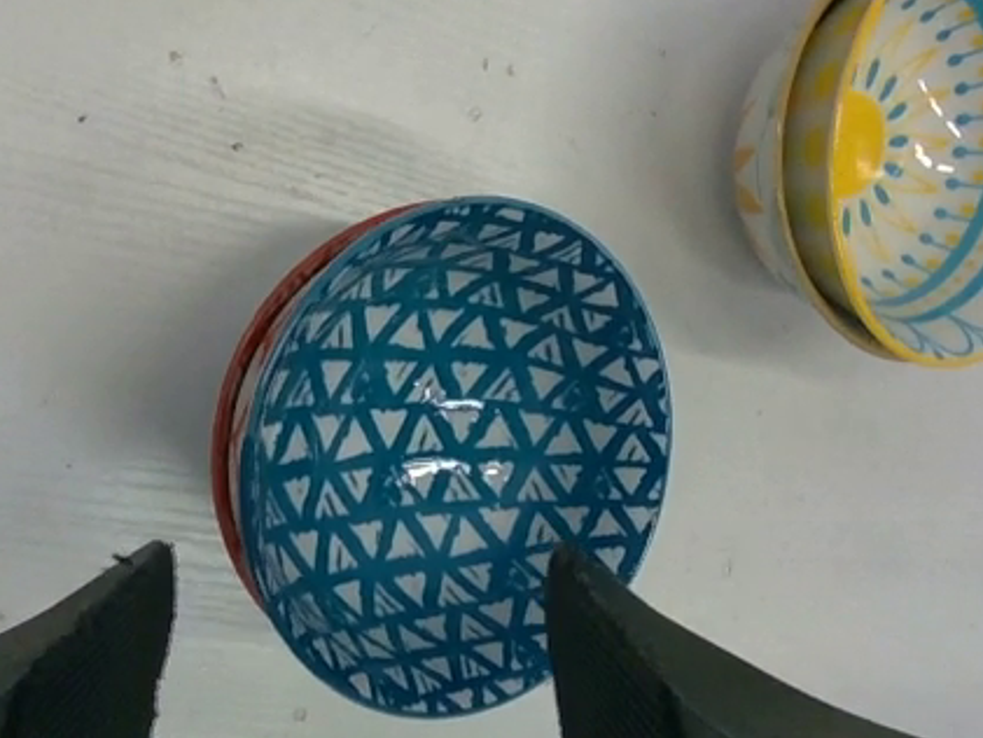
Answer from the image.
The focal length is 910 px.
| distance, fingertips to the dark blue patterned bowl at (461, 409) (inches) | 4.5 |
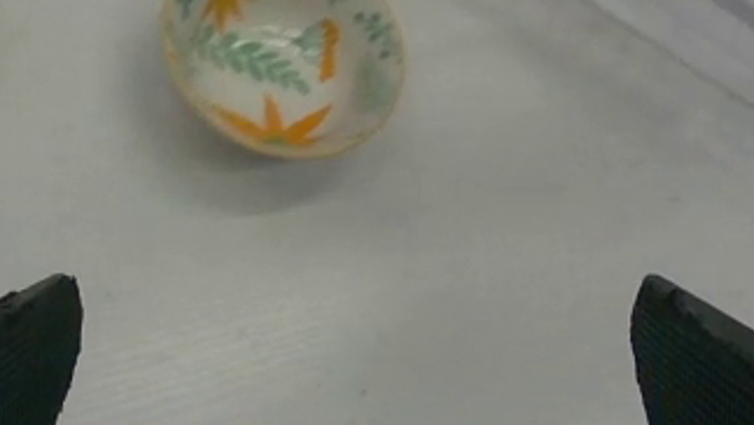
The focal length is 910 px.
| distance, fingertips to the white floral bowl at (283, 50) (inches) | 14.2 |
